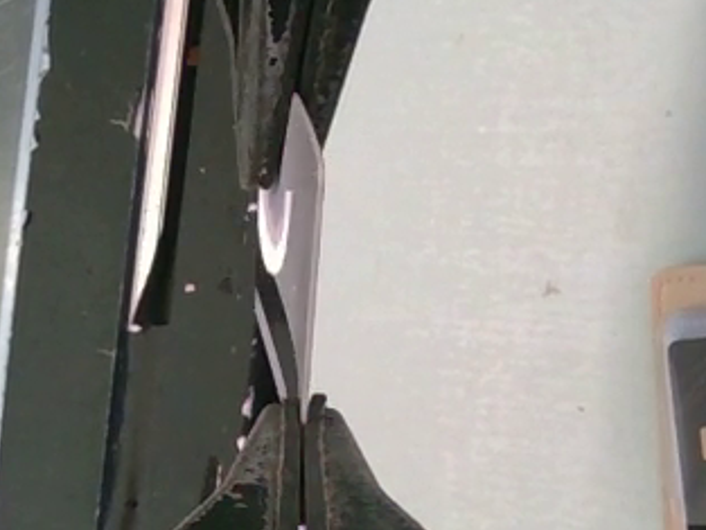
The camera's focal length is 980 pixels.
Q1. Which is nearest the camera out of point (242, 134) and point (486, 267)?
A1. Point (242, 134).

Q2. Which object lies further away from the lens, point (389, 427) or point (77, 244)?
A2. Farther: point (77, 244)

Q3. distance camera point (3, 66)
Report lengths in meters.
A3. I'd say 0.413 meters.

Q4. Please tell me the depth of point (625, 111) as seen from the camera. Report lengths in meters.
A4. 0.290 meters, roughly.

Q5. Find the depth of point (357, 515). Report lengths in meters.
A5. It's 0.098 meters away.

